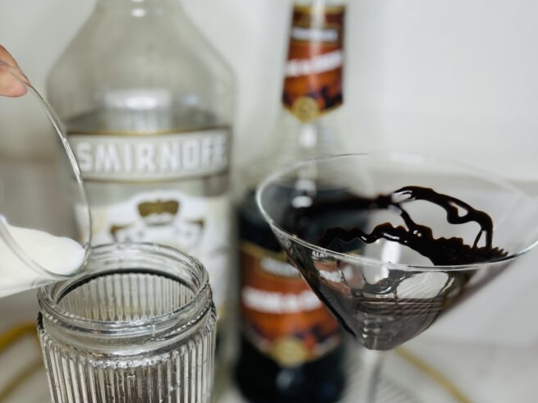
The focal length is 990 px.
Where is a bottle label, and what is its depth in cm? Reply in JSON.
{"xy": [151, 155], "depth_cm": 56.6}
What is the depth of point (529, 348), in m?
0.71
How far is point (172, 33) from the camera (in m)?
0.58
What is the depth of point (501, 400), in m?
0.65
